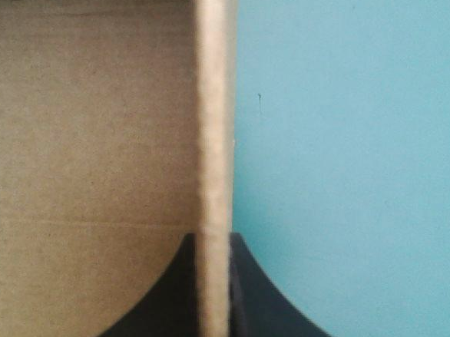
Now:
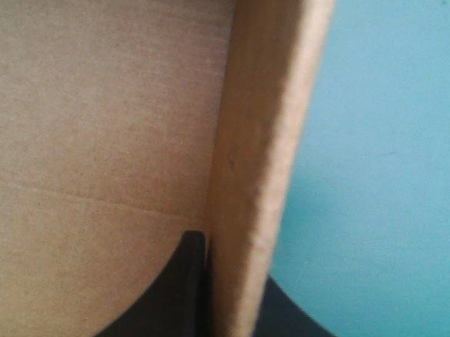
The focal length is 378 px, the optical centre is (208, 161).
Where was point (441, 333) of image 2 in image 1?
hidden
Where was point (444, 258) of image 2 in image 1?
hidden
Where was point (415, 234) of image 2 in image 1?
hidden
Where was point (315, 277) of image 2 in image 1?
hidden
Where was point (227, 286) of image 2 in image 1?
on the gripper
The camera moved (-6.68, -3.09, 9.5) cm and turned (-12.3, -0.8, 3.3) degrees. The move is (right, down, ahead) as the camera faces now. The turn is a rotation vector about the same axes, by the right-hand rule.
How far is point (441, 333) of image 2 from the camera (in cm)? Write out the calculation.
Match in image 1: hidden, so can't triangulate
Estimated depth ≈ 17.0 cm
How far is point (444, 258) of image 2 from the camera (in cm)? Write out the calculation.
Match in image 1: hidden, so can't triangulate
Estimated depth ≈ 16.6 cm
